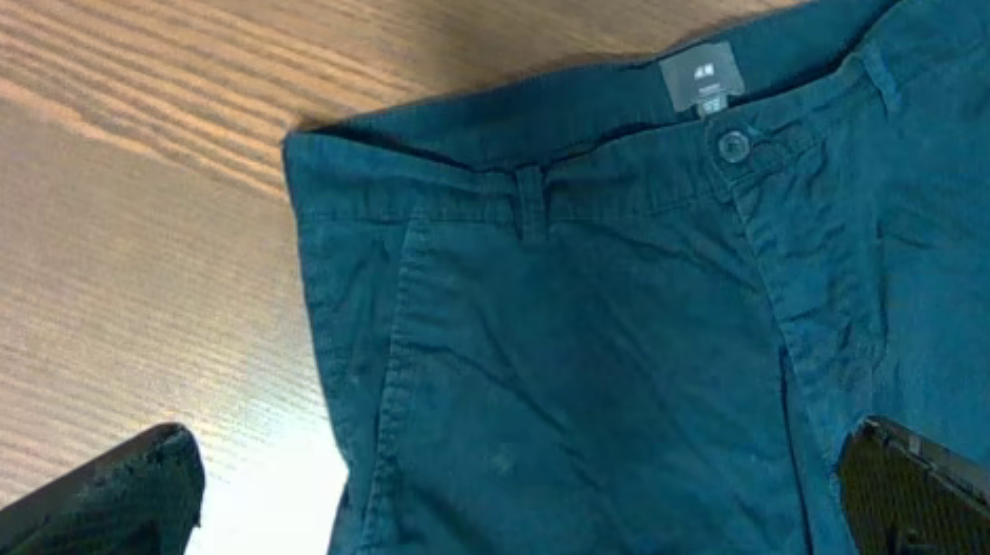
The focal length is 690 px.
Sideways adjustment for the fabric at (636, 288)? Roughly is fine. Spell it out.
Right: six centimetres.

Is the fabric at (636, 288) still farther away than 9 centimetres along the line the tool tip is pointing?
Yes.

